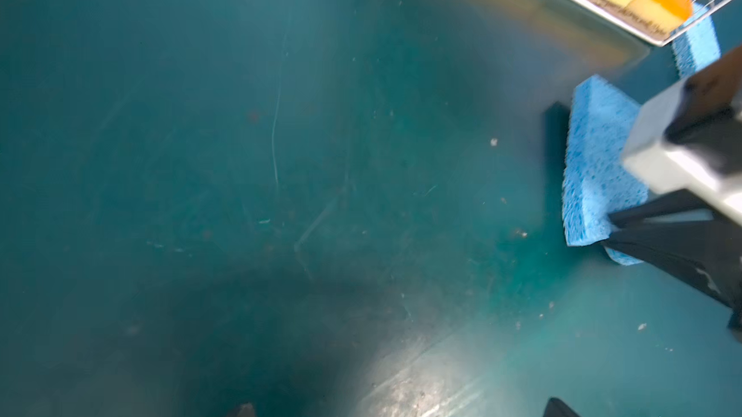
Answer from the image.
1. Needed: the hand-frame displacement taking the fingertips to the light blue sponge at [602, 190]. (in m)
0.147m right, 0.029m up and 0.137m forward
